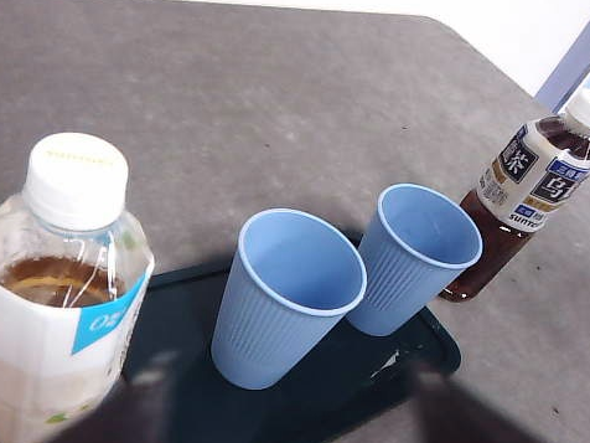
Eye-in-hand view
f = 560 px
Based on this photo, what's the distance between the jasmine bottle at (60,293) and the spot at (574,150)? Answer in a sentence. I get 356mm.
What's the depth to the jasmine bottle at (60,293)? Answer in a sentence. I'd estimate 191mm.
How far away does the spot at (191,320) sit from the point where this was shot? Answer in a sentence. It's about 407mm away.
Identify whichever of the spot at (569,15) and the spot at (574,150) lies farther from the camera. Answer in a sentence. It would be the spot at (569,15).
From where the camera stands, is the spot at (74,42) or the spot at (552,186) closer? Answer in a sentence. The spot at (552,186) is in front.
